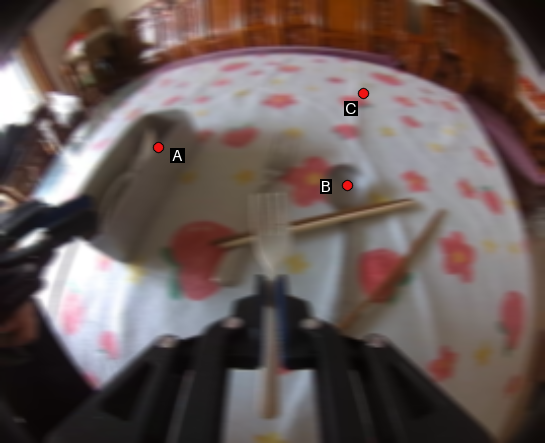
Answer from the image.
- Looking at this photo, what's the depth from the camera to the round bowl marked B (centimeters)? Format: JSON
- {"answer_cm": 18.8}
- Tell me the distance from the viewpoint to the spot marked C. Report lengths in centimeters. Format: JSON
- {"answer_cm": 29.3}
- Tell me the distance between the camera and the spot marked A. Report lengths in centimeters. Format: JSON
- {"answer_cm": 19.4}
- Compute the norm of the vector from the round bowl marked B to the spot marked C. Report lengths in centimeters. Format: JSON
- {"answer_cm": 24.8}
